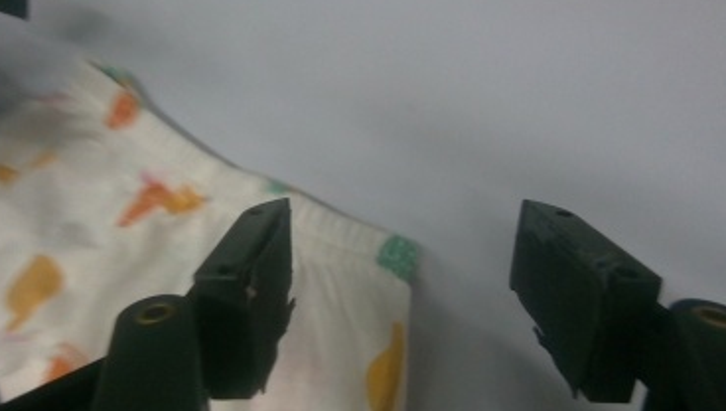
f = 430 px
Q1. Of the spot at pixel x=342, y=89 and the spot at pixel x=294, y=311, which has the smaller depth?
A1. the spot at pixel x=294, y=311

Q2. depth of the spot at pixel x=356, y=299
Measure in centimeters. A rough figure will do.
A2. 14 cm

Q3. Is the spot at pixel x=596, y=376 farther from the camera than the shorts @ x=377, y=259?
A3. no

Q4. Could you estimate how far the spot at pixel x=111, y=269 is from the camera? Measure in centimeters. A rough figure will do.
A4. 16 cm

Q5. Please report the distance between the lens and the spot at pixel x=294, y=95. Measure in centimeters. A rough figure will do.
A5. 18 cm

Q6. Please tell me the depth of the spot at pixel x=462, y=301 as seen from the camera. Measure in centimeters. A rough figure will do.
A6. 13 cm

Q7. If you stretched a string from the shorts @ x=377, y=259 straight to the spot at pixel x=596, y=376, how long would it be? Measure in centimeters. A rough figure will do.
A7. 8 cm

